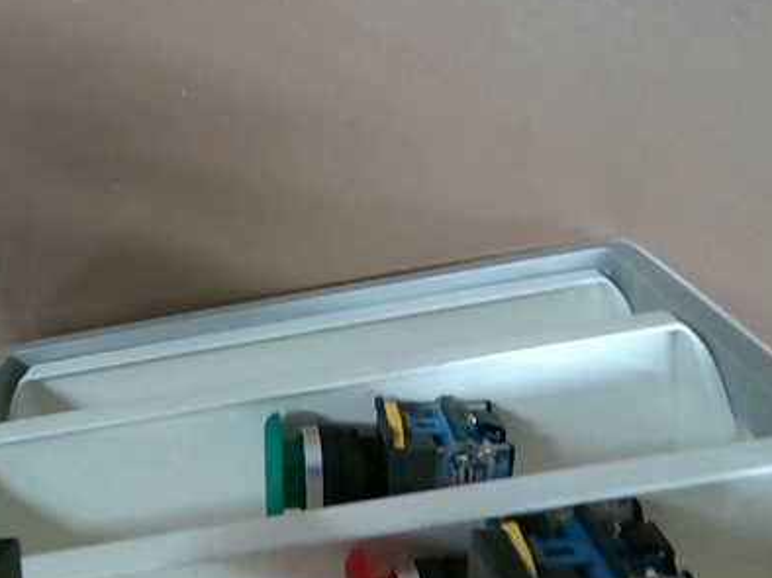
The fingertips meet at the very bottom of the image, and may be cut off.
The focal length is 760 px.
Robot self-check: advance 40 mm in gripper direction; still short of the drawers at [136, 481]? Yep
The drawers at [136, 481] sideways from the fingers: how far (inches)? 1.8 in to the left
